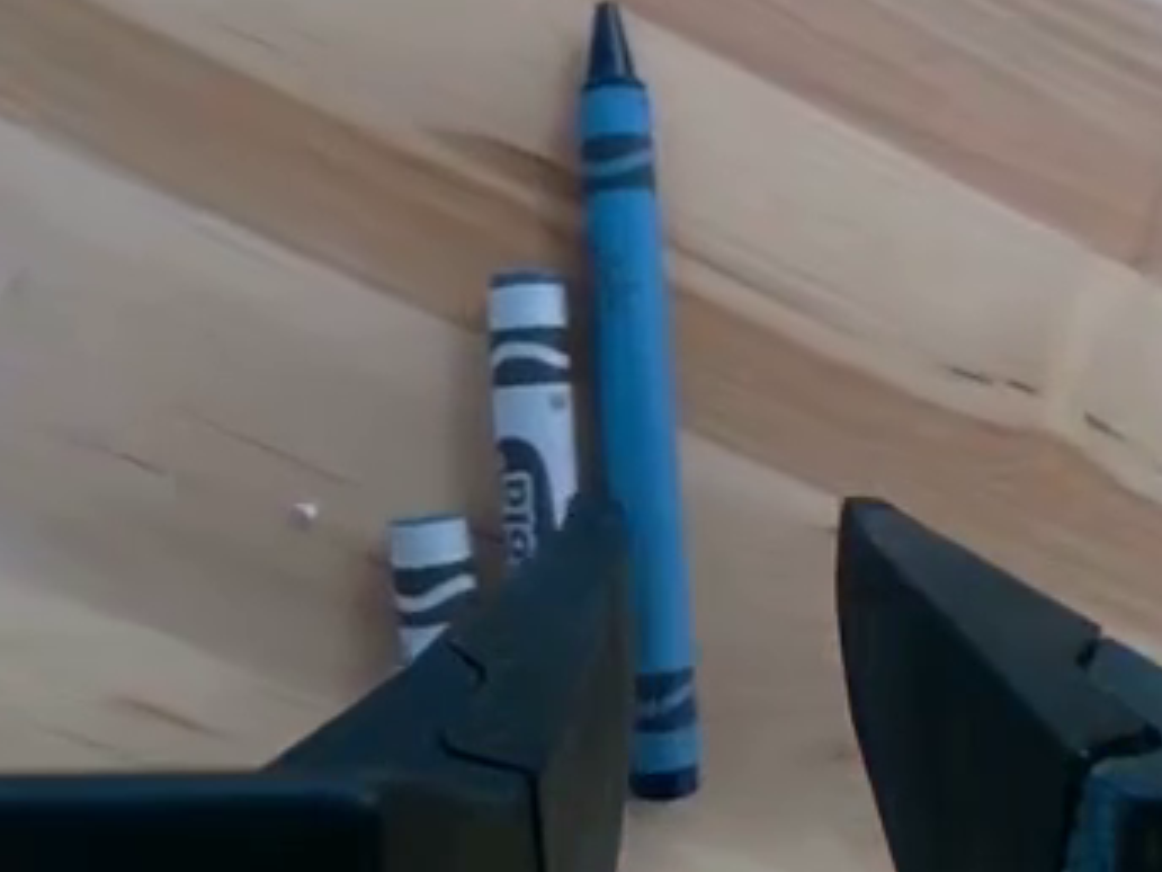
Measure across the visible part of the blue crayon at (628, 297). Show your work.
Real span ≈ 9.3 cm
Opposite edges: (606, 4), (666, 800)
Span in pixels = √((666 - 606)² + (800 - 4)²) = 798 px
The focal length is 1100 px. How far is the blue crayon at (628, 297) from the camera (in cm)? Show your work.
Distance = focal length · real span / span in pixels = 1100 · 9.3 / 798 = 12.8 cm
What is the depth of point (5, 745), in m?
0.11
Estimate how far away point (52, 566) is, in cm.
11.6
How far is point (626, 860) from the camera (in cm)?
12.6
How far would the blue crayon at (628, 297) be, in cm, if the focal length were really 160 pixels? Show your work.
Distance = focal length · real span / span in pixels = 160 · 9.3 / 798 = 1.9 cm
